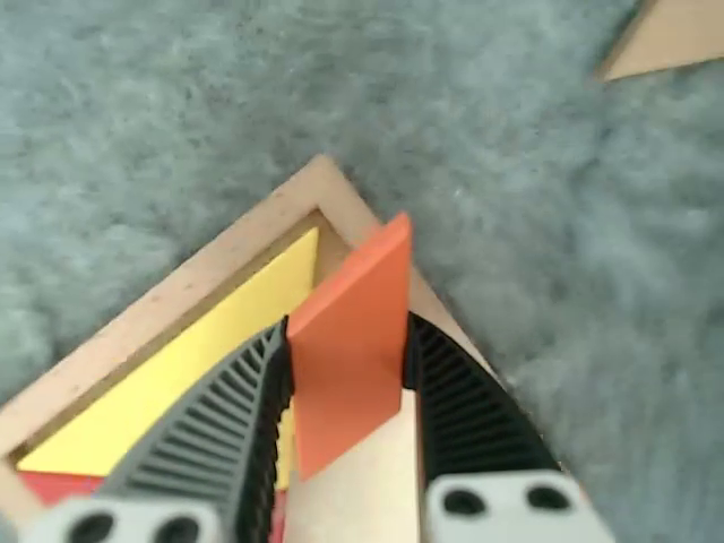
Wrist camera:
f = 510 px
Question: Estimate depth: the square wooden tray near 225,255. Round it.
Answer: 13 centimetres

Question: What's the distance from my viewpoint to the spot at 137,53? Round it.
Answer: 13 centimetres

Question: Along the viewing direction, how far away is the spot at 186,110? Round it.
Answer: 13 centimetres

Question: What's the depth to the spot at 622,28? Round it.
Answer: 14 centimetres

Question: What depth would a depth sensor at the camera report for the spot at 548,287? Round it.
Answer: 14 centimetres

Question: So how far away from us is the spot at 253,114 in this picture? Round it.
Answer: 13 centimetres

Question: Is the spot at 199,433 nearer than 7 centimetres to the camera or not?
Answer: no

Question: What's the depth of the spot at 662,170 in this frame? Round it.
Answer: 14 centimetres

